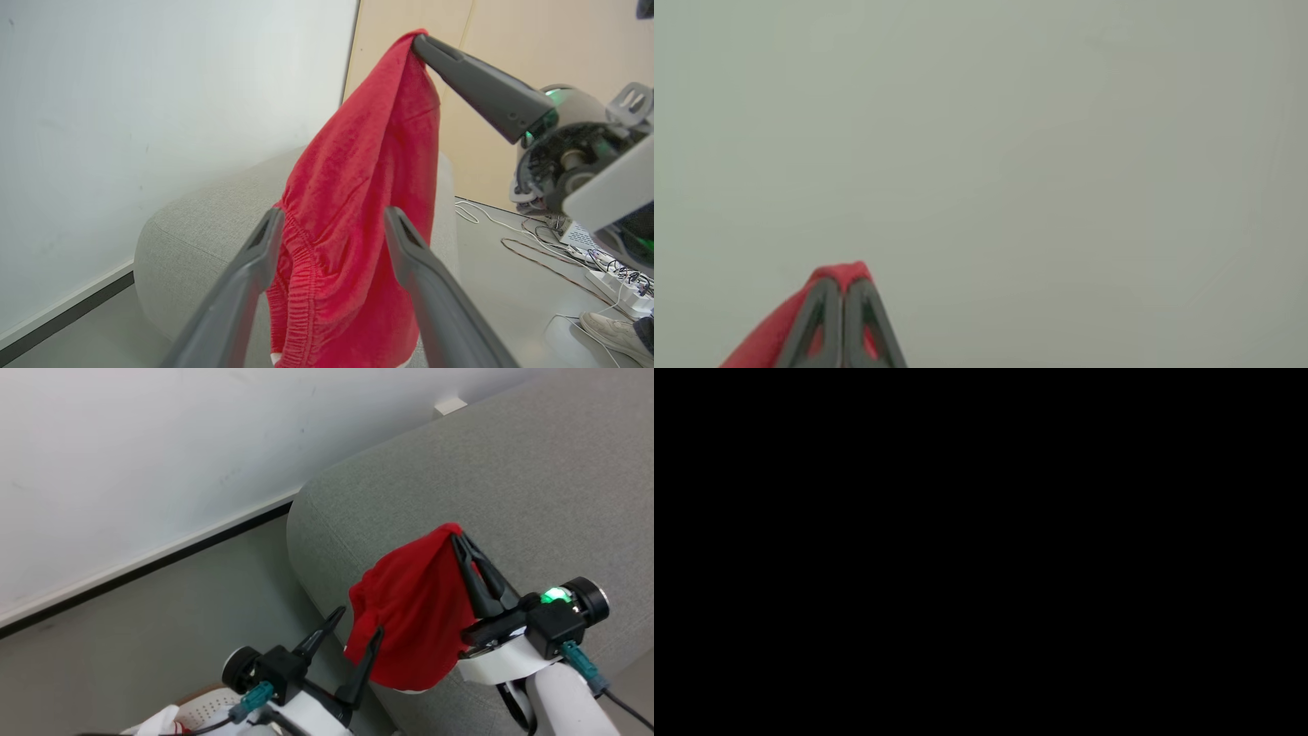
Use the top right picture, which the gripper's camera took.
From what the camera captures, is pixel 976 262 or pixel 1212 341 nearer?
pixel 976 262

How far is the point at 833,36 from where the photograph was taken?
63.6 cm

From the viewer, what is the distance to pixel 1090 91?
0.771 meters

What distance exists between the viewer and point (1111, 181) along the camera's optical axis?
802mm

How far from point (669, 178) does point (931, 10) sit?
40.1 cm

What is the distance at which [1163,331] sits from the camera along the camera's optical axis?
0.872m

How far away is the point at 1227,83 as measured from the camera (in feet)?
2.774

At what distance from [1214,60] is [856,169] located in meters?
0.536

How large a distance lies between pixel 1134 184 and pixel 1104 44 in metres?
0.205

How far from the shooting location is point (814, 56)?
62.9 cm

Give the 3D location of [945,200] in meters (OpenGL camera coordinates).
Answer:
(-0.052, -0.023, -0.714)

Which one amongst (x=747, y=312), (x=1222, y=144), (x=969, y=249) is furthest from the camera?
(x=1222, y=144)

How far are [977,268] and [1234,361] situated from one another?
50.9cm

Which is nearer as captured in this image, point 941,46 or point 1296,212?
point 941,46

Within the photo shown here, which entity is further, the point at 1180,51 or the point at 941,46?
the point at 1180,51

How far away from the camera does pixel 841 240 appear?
665 mm

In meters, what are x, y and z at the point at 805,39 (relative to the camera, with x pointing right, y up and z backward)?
(-0.221, 0.184, -0.623)

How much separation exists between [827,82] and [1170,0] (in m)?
0.486

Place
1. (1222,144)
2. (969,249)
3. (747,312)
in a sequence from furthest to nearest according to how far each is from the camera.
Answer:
1. (1222,144)
2. (969,249)
3. (747,312)

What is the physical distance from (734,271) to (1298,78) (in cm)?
87.7

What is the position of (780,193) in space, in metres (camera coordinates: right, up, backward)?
(-0.265, -0.008, -0.628)

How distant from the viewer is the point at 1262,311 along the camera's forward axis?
93.6 cm

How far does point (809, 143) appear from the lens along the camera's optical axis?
0.637m
